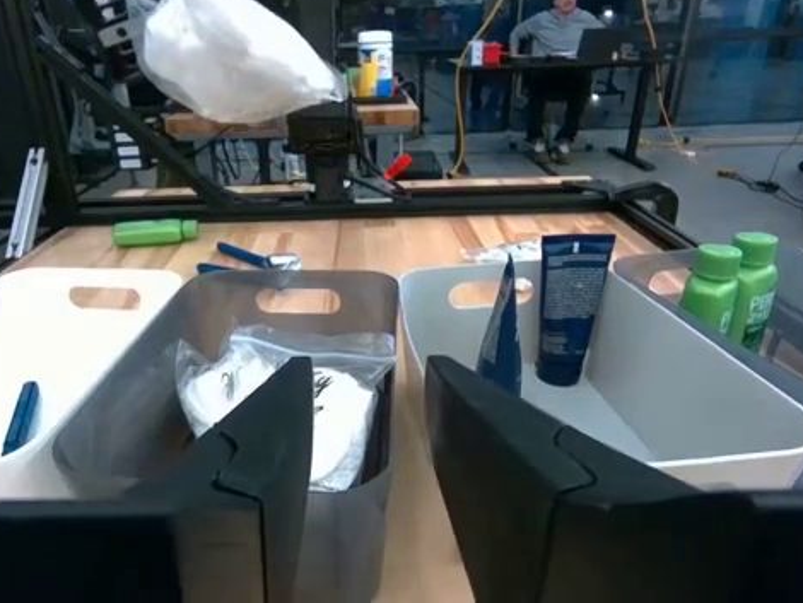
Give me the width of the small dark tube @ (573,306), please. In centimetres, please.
3.7 centimetres
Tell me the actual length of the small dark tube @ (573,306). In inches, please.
4.0 inches
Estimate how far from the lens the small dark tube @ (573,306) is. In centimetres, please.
35.5 centimetres
